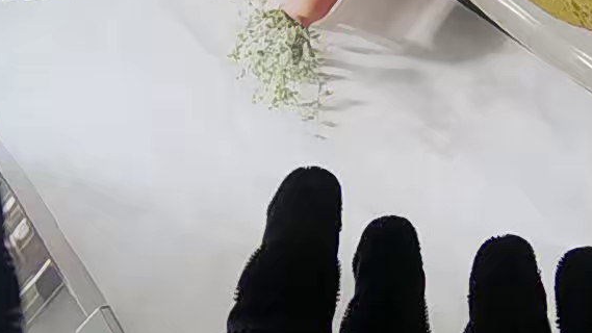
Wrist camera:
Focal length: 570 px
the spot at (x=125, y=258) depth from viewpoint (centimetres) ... 84
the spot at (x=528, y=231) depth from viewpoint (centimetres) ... 60
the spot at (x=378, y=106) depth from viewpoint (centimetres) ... 72
